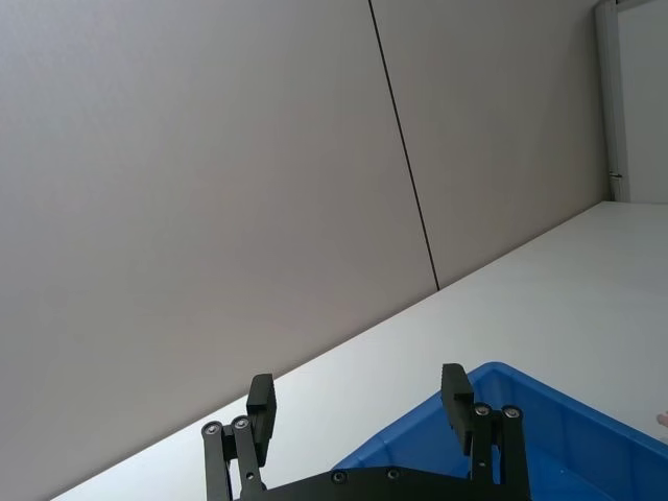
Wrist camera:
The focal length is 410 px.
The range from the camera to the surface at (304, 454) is 16.0 inches.
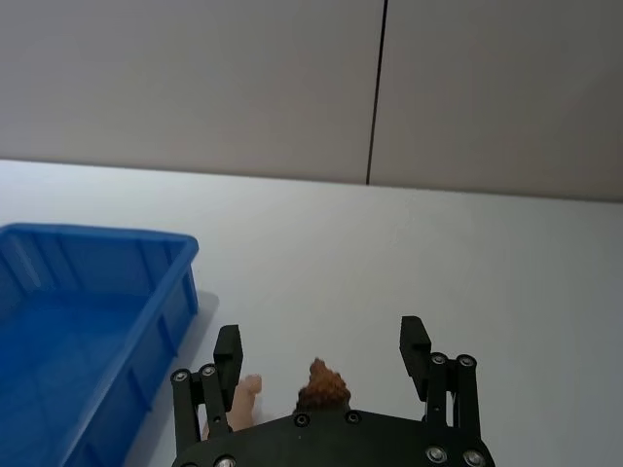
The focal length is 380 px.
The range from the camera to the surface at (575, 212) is 19.6 inches.
